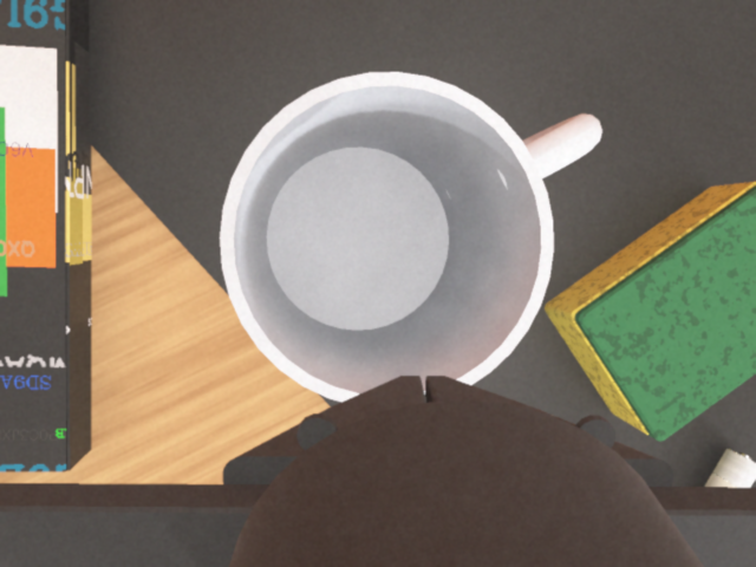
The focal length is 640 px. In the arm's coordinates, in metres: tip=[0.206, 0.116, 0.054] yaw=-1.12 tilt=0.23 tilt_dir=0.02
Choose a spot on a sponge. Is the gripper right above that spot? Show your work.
Sponge: at (670, 313)
Spot straight below the gripper: (370, 320)
Error right in the image ≈ 0.106 m
Error up in the image ≈ 0.006 m
Image right, in the arm's axes = (cos(yaw), sin(yaw)) = (cos(-1.12), sin(-1.12)) = (0.436, -0.900)
Image up, in the arm's axes = (-sin(yaw), cos(yaw)) = (0.900, 0.436)
Move = error right × image right + error up × image up = 0.106 × (0.436, -0.900) + 0.006 × (0.900, 0.436) = (0.052, -0.093) m
Goal = tip + move = (0.206, 0.116) + (0.052, -0.093) = (0.258, 0.023) m
Distance to move = √(0.052² + (-0.093)²) = 0.107 m
Lined up (within 0.02 m)? 0.107 ≥ 0.02, so no
